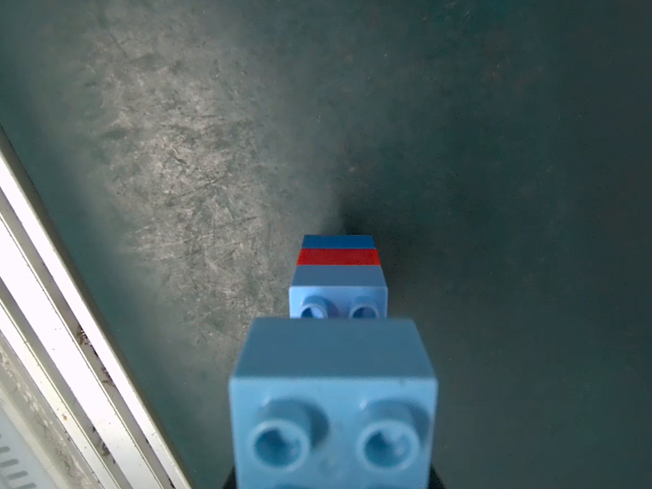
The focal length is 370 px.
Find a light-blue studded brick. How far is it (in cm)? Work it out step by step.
Pixel: (332, 384)
Endpoints: (233, 436), (432, 437)
Size in the image = √((432 − 233)² + (437 − 436)²) = 199 px
Actual size ≈ 3.1 cm
Distance from the camera = focal length × actual size / size in the image = 370 × 3.1 / 199 = 5.8 cm
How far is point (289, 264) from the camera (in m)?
0.214
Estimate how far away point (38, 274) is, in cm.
22.0
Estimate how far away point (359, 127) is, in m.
0.191
